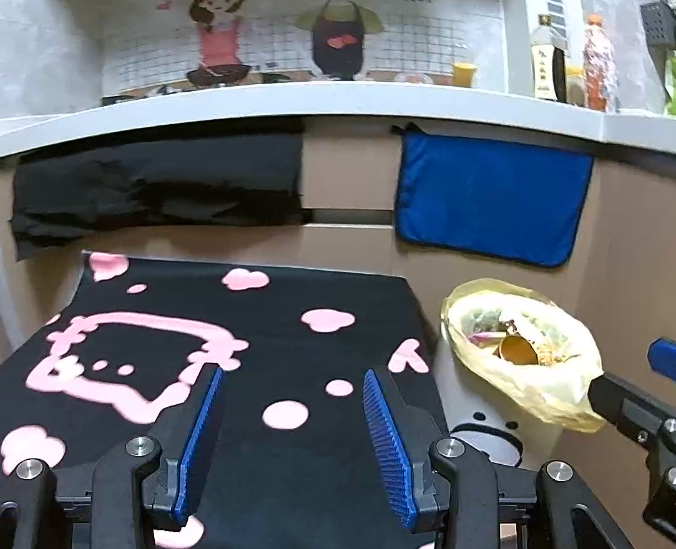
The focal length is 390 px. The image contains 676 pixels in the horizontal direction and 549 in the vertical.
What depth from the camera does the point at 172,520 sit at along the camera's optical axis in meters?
0.06

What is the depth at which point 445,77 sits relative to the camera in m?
1.06

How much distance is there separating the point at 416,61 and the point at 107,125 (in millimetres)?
905

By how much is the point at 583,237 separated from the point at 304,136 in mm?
562

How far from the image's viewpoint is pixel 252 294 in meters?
0.62

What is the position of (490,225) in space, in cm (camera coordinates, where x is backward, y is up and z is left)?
(-63.9, 8.5, -27.2)

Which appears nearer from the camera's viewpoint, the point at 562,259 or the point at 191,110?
the point at 191,110

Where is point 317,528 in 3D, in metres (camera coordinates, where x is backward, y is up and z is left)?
(-0.250, -0.195, 0.010)

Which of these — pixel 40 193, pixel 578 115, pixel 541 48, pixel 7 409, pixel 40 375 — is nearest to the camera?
pixel 7 409

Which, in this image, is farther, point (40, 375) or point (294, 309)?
point (294, 309)

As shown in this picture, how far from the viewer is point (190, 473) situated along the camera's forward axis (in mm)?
71

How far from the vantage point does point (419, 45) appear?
3.356ft

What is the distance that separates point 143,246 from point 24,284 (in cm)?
40.7

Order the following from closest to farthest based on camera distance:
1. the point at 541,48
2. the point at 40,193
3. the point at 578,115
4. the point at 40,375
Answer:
1. the point at 40,375
2. the point at 578,115
3. the point at 40,193
4. the point at 541,48

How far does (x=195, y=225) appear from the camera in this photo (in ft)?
2.17

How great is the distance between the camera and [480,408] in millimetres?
441

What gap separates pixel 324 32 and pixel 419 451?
122.5 cm

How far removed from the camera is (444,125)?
0.59m

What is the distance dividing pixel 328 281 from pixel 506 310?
30.5 centimetres

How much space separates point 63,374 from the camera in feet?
1.29

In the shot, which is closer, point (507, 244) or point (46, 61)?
point (507, 244)

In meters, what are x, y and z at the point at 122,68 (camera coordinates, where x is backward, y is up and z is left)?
(-1.052, 0.731, 0.736)

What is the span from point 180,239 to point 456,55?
3.230ft
